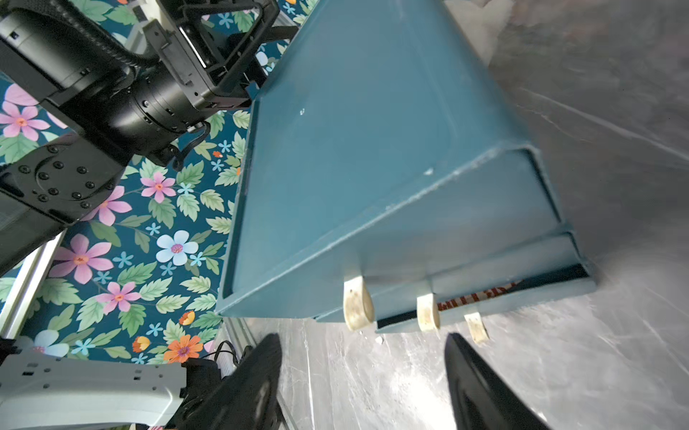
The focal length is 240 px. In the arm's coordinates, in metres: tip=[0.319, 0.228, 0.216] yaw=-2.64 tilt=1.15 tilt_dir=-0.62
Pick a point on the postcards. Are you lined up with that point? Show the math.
Postcards: pixel (481, 294)
Going straight down, the gripper lands at: (505, 352)
Error right in the picture ≈ 0.017 m, after correcting for the viewing angle (in raw pixels, the point is left of the landing spot)
Error up in the picture ≈ 0.034 m
Picture right, in the arm's axes = (cos(yaw), sin(yaw)) = (cos(-2.64), sin(-2.64)) = (-0.877, -0.481)
Picture up, in the arm's axes = (-sin(yaw), cos(yaw)) = (0.481, -0.877)
Move = error right · picture right + error up · picture up = 0.017 · (-0.877, -0.481) + 0.034 · (0.481, -0.877) = (0.001, -0.038) m
New position = tip + move = (0.319, 0.228) + (0.001, -0.038) = (0.320, 0.190) m
Distance to move = √(0.001² + (-0.038)²) = 0.038 m
Lined up (within 0.02 m)? 0.038 ≥ 0.02, so no
